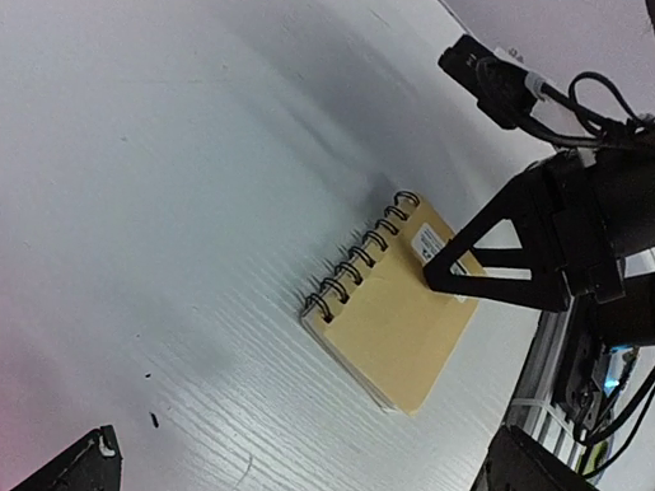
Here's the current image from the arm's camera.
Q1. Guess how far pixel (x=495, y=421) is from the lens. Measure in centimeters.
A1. 26.9 centimeters

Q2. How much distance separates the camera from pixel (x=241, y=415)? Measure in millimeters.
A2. 184 millimeters

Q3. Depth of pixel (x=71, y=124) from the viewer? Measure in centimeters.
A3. 16.8 centimeters

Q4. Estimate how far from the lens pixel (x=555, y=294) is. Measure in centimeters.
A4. 17.9 centimeters

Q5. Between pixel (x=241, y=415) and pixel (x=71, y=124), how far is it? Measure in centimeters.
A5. 15.4 centimeters

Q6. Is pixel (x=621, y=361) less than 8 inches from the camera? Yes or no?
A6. No

